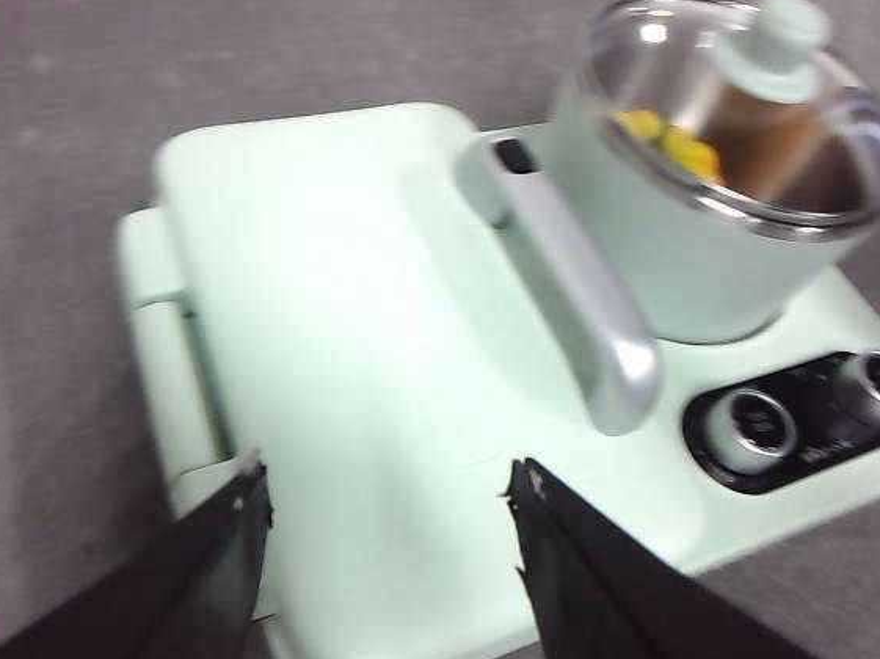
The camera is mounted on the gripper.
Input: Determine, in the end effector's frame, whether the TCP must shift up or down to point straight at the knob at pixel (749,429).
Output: Down
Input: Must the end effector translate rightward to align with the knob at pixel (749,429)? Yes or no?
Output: Yes
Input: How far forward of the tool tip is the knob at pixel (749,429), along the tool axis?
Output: Approximately 16.9 cm
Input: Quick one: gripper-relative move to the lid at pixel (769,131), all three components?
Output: 19.5 cm to the right, 2.9 cm up and 27.8 cm forward
